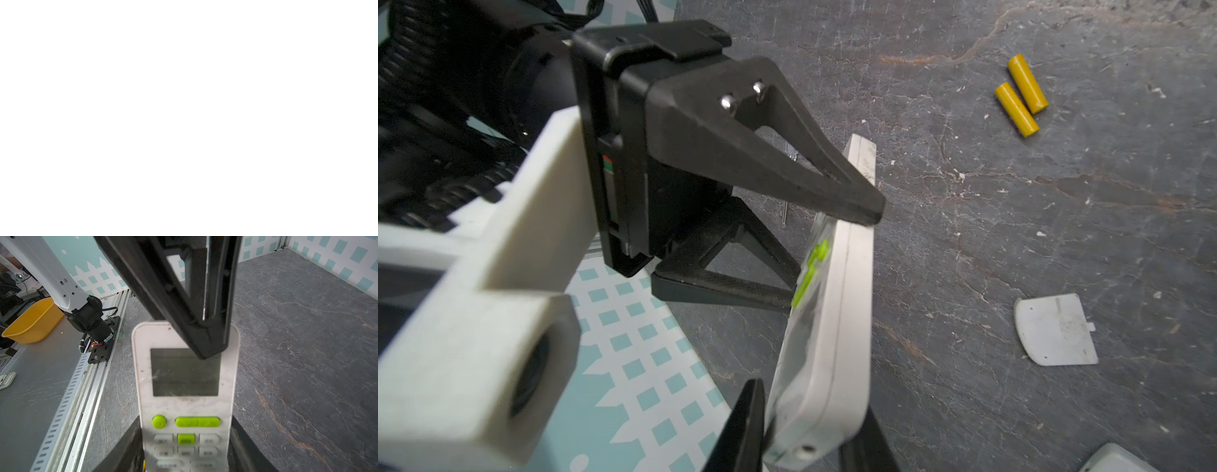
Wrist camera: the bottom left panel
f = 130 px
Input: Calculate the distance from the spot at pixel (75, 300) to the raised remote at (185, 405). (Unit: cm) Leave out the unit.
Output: 38.8
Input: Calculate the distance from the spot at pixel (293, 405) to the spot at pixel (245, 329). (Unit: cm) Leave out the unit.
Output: 18.7
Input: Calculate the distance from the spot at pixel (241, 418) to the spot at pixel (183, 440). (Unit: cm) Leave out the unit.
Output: 20.7
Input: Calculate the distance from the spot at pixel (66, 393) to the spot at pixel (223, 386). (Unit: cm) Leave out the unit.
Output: 48.4
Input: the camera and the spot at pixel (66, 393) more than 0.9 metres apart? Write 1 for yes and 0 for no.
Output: 0
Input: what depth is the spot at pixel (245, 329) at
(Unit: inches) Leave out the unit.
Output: 13.9
